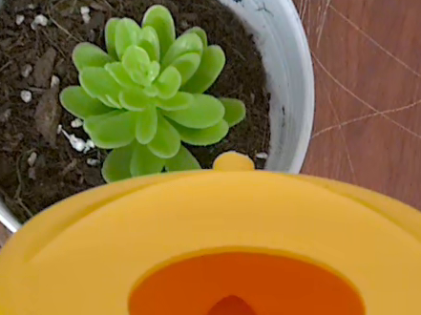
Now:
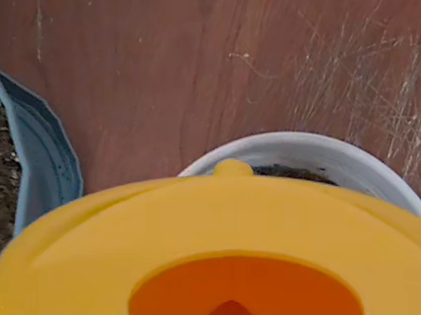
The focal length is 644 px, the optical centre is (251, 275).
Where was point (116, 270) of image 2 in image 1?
moved
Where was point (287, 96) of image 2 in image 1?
out of view
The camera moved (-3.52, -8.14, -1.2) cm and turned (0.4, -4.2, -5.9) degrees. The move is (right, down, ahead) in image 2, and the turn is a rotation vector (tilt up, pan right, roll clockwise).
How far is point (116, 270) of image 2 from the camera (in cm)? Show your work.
In image 1: it moved, so can't triangulate
Depth by eye ≈ 11.0 cm
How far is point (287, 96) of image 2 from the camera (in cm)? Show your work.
In image 1: out of view, so can't triangulate
Depth by eye ≈ 36.3 cm
